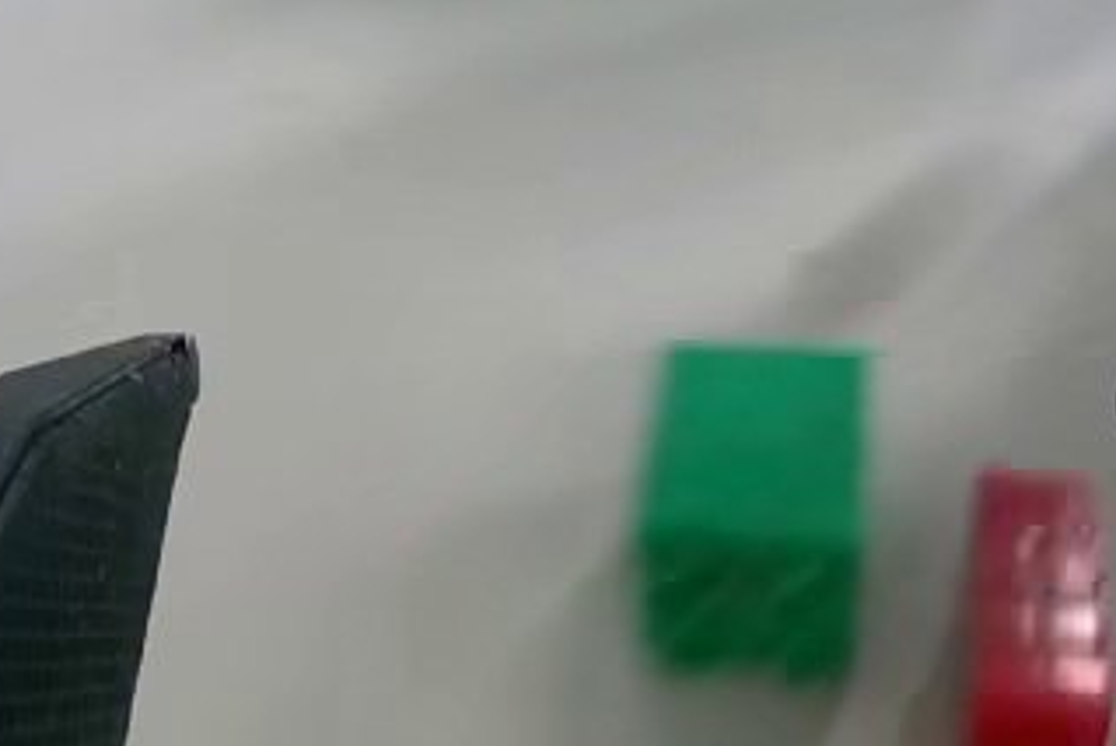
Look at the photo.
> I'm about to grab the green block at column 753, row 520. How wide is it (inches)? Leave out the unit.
1.2
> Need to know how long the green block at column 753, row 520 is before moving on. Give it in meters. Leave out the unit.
0.050
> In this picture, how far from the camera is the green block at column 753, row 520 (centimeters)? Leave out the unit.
19.8
